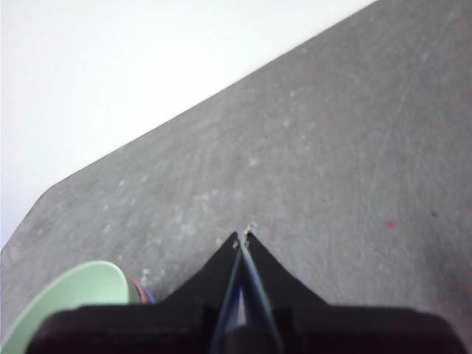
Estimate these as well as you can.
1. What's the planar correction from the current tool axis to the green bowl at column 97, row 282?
left by 14 centimeters, down by 15 centimeters
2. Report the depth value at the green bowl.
~34 centimeters
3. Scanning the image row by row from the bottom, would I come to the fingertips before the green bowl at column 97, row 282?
no
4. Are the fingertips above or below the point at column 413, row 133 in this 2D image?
below
